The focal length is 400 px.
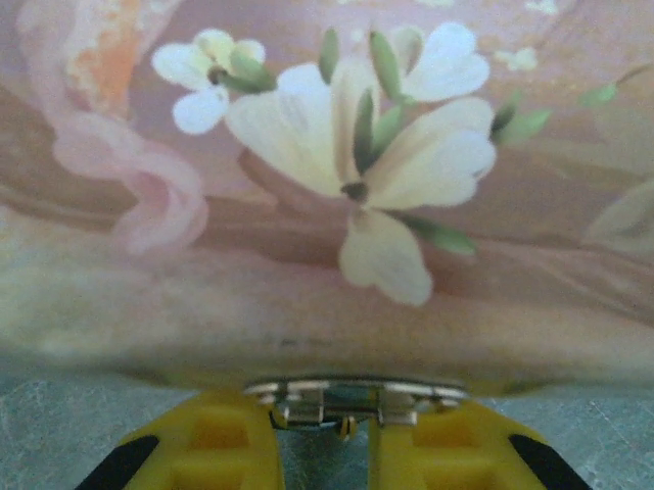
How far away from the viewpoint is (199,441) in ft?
0.221

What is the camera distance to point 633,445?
0.363 ft

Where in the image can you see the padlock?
(353, 392)

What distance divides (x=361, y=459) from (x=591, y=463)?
0.208 ft

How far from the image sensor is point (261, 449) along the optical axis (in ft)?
0.207

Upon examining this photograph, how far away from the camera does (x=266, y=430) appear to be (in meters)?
0.067

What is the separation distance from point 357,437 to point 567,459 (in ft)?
0.192

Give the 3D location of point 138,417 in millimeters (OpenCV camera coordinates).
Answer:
(-53, 48, 108)

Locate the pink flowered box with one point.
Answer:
[347, 184]

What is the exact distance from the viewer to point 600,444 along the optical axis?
0.362 feet

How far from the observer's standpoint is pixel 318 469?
10.6 cm

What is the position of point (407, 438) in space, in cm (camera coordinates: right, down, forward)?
(1.2, 3.1, 6.2)

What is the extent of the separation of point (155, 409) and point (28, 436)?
3.3cm

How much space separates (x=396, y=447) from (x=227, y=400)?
0.104 feet

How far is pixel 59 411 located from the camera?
0.354 feet

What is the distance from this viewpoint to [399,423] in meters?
0.064
